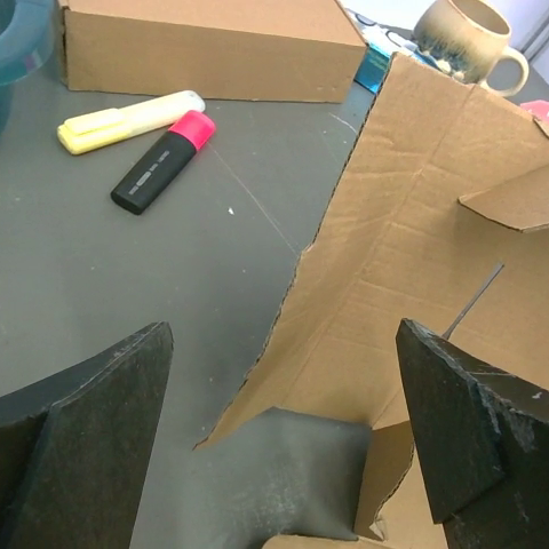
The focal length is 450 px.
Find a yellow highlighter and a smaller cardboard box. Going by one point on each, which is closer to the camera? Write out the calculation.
Yellow highlighter: at (88, 132), depth ~ 30.3 cm
Smaller cardboard box: at (271, 50), depth ~ 37.3 cm
Compare the depths: 30.3 < 37.3
Answer: yellow highlighter
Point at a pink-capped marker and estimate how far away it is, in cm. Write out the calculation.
Pixel: (167, 157)
Opposite edges: (150, 148), (177, 174)
Apparent size = sqrt((177 - 150)**2 + (174 - 148)**2) = 37 px
Physical size ~ 2.7 cm
Depth = focal length * physical size / apparent size = 450 * 2.7 / 37 = 32.8 cm
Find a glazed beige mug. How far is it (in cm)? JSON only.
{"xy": [464, 34], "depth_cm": 46.4}
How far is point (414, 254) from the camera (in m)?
0.193
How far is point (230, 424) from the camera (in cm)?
22.8
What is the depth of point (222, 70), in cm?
37.0
